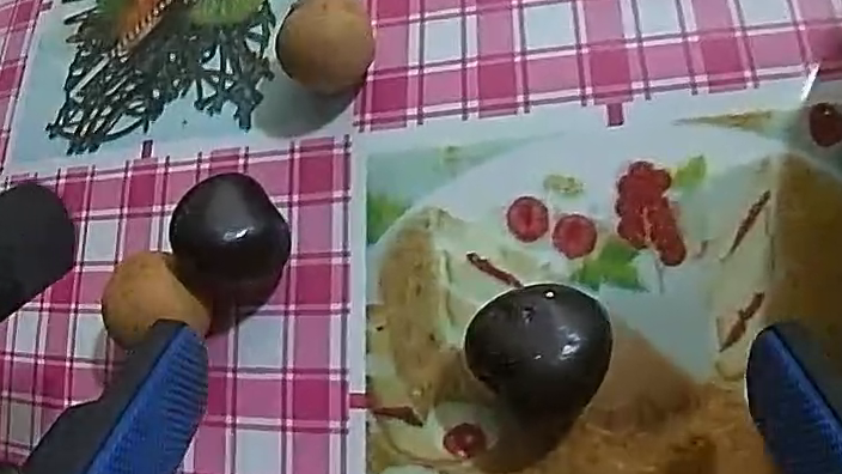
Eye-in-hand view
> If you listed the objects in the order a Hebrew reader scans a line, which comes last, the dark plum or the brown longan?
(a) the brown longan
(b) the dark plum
a
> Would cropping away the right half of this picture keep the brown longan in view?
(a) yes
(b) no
a
